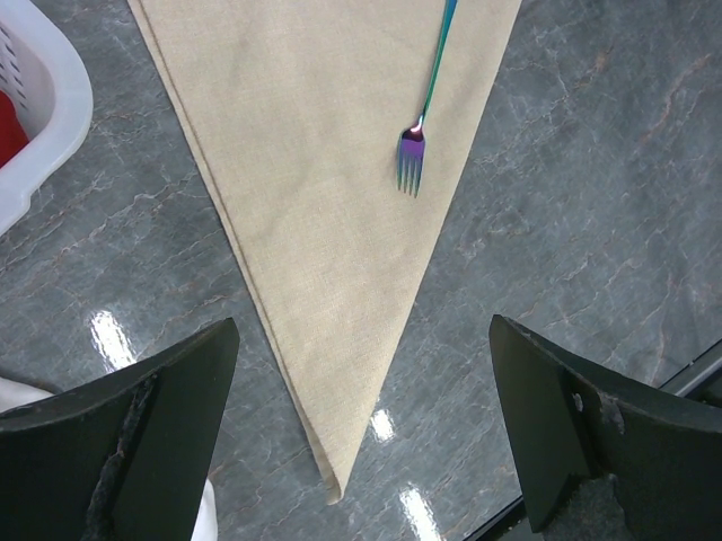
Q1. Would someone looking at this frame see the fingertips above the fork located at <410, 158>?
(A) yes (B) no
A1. (B) no

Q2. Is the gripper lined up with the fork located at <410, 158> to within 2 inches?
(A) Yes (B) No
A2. (B) No

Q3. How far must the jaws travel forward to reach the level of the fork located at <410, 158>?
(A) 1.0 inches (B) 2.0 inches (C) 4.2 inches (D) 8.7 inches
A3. (D) 8.7 inches

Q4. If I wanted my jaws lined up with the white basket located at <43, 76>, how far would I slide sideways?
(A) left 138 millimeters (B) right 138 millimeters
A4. (A) left 138 millimeters

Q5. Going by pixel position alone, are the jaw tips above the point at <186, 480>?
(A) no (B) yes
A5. (B) yes

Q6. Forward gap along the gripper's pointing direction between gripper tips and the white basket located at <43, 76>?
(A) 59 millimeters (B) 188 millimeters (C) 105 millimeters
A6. (C) 105 millimeters

